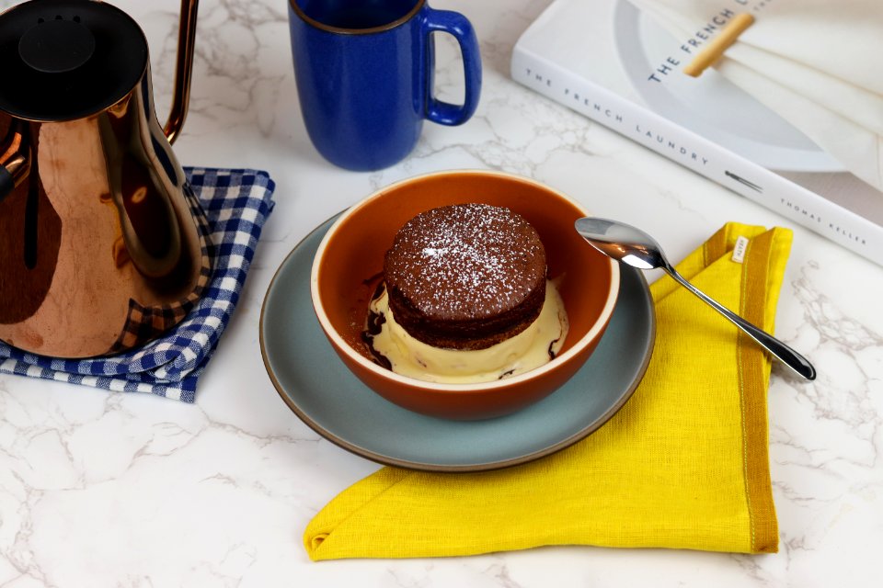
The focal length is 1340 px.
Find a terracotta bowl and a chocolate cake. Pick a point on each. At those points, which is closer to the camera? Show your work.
Terracotta bowl: pixel (366, 259), depth: about 76.6 cm
Chocolate cake: pixel (466, 276), depth: about 69.2 cm
Comparison: 69.2 < 76.6
Closer to the camera: chocolate cake
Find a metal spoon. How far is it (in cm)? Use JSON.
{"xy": [654, 258], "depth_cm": 74.6}
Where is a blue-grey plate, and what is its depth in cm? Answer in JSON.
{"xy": [429, 434], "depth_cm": 69.4}
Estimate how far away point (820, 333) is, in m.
0.773
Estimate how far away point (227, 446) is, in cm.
73.5
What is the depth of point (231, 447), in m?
0.734
